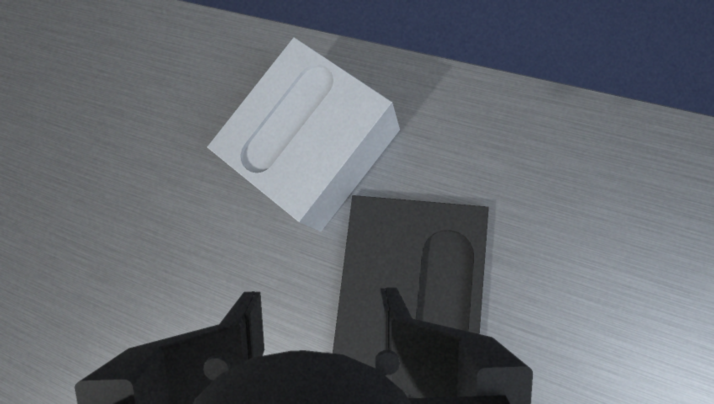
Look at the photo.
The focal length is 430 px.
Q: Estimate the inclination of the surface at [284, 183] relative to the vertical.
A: 90°
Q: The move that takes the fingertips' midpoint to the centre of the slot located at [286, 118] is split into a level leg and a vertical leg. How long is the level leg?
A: 13.8 cm
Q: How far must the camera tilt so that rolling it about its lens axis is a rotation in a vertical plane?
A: 75°
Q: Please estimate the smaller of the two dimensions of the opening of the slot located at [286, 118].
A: 2.6 cm
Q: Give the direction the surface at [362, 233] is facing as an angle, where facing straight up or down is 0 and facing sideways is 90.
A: 0°
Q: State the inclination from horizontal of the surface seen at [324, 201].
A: 90°
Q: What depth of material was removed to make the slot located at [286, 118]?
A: 0.4 cm
